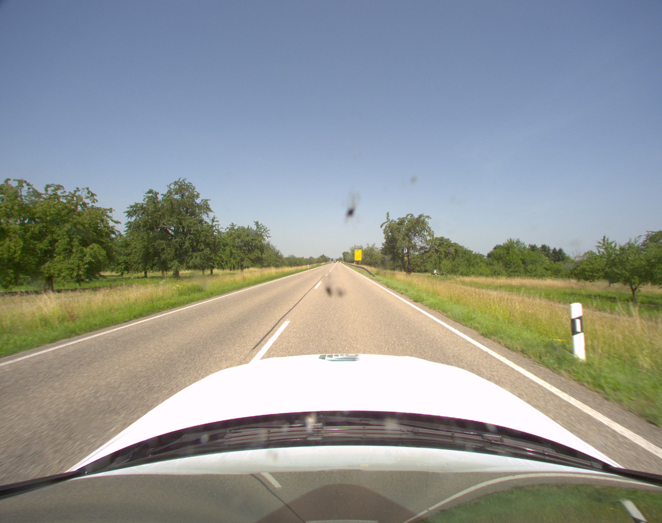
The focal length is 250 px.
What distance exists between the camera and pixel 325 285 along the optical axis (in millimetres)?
15931

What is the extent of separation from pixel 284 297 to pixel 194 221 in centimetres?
2286

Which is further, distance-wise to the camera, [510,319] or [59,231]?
[59,231]

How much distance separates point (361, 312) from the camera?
7299 mm

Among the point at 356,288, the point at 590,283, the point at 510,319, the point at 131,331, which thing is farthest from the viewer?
the point at 590,283

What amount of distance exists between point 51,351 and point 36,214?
17.6 meters

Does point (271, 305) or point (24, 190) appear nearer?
point (271, 305)

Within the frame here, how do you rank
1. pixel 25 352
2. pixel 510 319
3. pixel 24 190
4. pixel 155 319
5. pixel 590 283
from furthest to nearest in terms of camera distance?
1. pixel 590 283
2. pixel 24 190
3. pixel 510 319
4. pixel 155 319
5. pixel 25 352

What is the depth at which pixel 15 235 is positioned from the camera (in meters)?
14.4

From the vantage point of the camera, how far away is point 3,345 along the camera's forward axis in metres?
4.27

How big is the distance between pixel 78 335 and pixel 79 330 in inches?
14.0

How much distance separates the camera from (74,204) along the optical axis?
1768 cm

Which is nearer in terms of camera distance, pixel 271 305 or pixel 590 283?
pixel 271 305

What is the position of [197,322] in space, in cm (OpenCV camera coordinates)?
(-347, 154, 622)

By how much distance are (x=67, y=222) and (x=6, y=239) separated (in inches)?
112

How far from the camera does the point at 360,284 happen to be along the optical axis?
53.7 ft

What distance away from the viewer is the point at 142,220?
24.7m

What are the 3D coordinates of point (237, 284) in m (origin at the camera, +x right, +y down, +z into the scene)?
(-6.25, 1.56, 15.84)

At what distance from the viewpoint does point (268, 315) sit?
698cm

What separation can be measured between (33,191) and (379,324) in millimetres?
22476

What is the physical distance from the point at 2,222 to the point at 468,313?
24.1 meters

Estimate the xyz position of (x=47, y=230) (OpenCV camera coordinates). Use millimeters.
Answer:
(-19071, -1911, 16402)

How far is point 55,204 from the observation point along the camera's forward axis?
15584 millimetres
